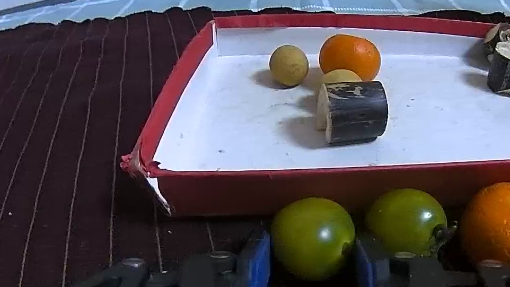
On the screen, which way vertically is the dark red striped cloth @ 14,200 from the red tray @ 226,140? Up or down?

down

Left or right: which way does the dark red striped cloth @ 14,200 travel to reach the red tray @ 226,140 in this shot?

right

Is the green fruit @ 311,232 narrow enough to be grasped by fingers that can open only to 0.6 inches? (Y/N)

N

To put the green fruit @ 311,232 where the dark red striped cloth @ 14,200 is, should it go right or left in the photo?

left

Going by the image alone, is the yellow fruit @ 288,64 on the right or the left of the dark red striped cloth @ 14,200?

right

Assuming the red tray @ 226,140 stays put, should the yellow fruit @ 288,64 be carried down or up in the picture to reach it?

down

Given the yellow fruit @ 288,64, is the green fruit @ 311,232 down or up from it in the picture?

down

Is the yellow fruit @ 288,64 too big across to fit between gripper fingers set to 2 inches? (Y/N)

N

